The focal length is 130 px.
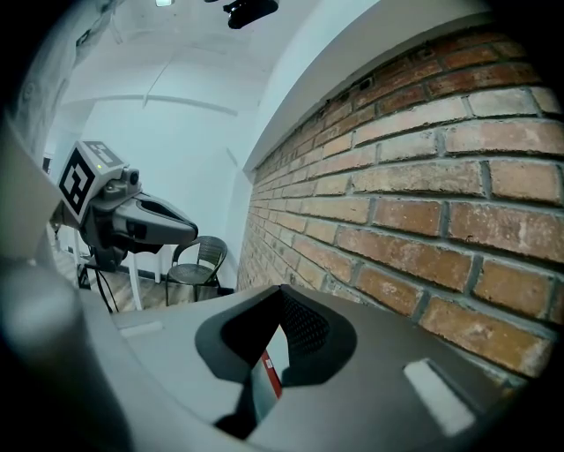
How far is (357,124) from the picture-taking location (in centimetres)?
25.6

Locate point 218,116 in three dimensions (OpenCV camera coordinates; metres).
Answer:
(-0.716, -1.186, 1.201)

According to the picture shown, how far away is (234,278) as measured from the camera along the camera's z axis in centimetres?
140.4

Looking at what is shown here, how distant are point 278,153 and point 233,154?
2.655ft

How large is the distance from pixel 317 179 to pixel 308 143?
0.609ft

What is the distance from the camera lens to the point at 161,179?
1.073 metres

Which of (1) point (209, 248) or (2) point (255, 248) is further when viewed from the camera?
(1) point (209, 248)

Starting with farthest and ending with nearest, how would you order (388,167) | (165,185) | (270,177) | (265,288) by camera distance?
(165,185), (270,177), (388,167), (265,288)

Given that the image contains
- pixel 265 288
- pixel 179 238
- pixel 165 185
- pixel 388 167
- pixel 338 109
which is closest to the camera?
pixel 265 288

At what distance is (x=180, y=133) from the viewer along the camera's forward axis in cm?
107.8

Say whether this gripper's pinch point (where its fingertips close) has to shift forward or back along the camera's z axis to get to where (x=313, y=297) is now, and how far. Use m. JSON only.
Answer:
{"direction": "back", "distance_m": 0.022}

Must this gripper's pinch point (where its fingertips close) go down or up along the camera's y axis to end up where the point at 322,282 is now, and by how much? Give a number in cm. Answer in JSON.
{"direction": "down", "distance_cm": 9.0}

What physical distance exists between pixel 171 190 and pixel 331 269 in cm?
157.4

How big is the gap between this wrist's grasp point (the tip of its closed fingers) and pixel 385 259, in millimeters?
184

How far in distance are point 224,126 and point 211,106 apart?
0.328 m

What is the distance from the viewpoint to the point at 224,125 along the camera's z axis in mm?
1240

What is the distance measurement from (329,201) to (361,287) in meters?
0.205

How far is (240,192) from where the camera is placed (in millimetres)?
1341

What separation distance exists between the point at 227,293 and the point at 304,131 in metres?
1.660

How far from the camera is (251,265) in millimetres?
886

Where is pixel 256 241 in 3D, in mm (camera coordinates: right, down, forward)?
(-173, 136, 864)

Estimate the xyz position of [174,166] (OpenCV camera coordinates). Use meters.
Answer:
(-1.114, -0.564, 1.111)

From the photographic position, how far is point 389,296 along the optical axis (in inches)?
6.06

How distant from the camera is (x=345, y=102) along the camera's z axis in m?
0.294

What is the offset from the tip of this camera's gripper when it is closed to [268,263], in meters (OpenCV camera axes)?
(-0.059, 0.149, 0.507)

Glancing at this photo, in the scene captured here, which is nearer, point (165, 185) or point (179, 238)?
point (179, 238)

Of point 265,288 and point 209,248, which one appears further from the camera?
point 209,248
